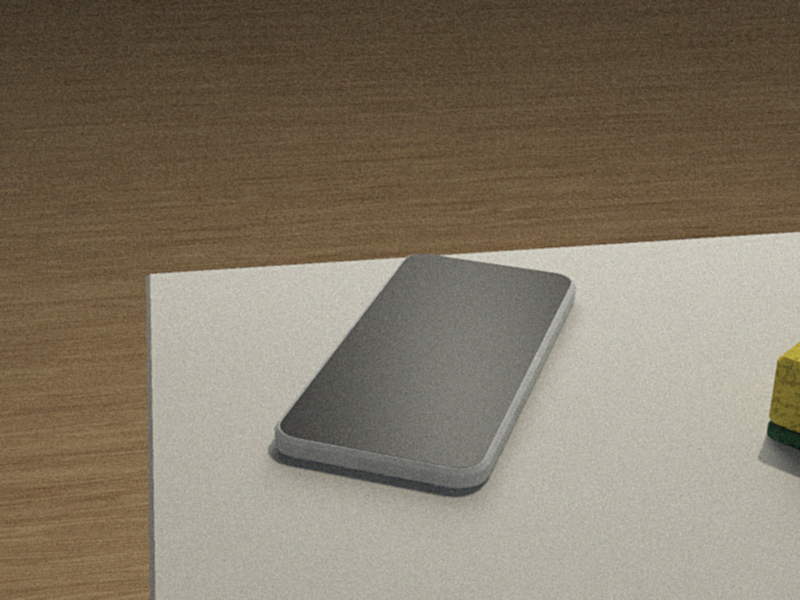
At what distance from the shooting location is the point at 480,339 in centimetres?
53.6

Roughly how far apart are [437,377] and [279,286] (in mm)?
111

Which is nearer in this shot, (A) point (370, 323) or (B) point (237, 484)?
(B) point (237, 484)

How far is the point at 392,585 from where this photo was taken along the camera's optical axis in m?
0.417

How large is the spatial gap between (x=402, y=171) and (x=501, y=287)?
1793mm

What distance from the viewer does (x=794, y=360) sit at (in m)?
0.474

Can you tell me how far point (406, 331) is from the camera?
54.1 centimetres

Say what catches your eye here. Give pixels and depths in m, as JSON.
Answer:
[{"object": "phone", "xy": [430, 372], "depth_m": 0.513}]

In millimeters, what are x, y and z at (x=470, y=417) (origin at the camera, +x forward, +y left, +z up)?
(486, -24, -41)

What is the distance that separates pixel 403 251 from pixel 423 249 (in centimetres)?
3.1

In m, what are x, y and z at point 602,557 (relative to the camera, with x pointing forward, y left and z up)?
(0.430, -0.062, -0.079)

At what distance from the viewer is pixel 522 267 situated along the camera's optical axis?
2.008 feet

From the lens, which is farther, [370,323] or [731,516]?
[370,323]

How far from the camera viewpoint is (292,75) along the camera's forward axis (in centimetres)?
281.1

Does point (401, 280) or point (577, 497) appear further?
point (401, 280)

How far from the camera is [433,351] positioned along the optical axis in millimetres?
528

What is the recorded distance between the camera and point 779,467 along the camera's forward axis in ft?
1.556

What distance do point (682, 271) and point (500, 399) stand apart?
15.0 centimetres
